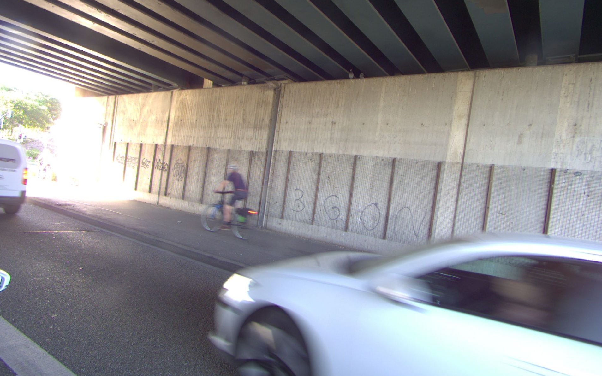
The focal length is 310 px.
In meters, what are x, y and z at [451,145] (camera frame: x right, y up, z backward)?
(3.52, 0.95, -7.28)

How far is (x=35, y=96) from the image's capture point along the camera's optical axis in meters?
68.3

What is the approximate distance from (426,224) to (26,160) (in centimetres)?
974

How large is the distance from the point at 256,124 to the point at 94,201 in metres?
6.93

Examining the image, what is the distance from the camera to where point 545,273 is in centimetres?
185

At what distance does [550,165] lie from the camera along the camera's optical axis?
6.26m

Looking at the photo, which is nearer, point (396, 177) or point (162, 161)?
point (396, 177)

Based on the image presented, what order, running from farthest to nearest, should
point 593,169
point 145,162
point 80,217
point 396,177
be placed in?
point 145,162 → point 80,217 → point 396,177 → point 593,169

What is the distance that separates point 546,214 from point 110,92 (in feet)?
63.0

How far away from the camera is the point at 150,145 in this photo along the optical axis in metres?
13.4

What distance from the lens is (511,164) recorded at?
6.59 meters

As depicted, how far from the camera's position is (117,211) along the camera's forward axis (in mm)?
10158

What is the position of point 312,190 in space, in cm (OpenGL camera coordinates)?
(33, -8, -905)

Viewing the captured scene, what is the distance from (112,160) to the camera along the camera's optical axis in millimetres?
14773

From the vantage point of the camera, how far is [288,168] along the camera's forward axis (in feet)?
31.1

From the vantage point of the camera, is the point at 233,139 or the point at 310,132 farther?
the point at 233,139

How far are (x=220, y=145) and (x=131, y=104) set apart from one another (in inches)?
246

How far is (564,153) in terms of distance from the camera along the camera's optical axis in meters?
6.18

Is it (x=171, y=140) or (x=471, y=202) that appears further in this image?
(x=171, y=140)

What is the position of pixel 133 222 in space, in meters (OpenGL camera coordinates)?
(-4.56, -0.91, -8.49)

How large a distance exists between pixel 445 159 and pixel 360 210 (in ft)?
7.83

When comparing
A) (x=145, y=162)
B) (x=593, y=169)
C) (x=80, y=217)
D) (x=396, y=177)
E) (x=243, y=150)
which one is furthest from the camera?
(x=145, y=162)

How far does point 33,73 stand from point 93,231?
12759 mm
